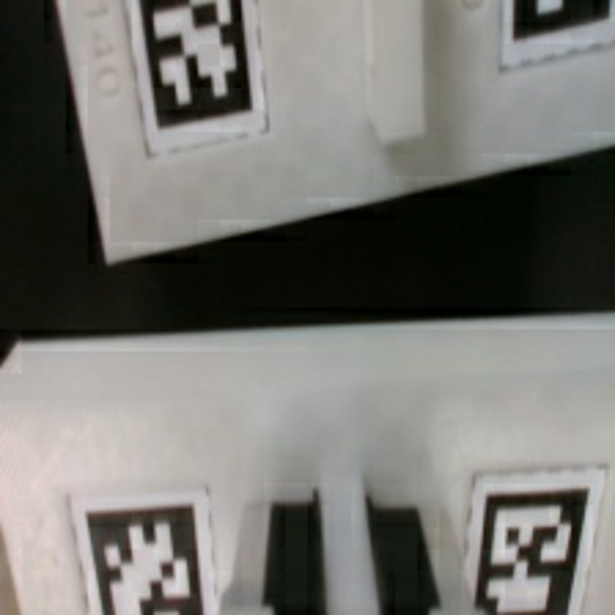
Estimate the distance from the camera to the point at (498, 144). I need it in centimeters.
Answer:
Close to 9.4 cm.
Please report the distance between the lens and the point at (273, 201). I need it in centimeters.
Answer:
Roughly 9.5 cm from the viewpoint.
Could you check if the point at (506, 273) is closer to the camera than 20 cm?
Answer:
Yes
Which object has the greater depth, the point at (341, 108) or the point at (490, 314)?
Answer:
That's the point at (490, 314).
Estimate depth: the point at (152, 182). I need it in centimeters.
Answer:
The depth is 9.3 cm.
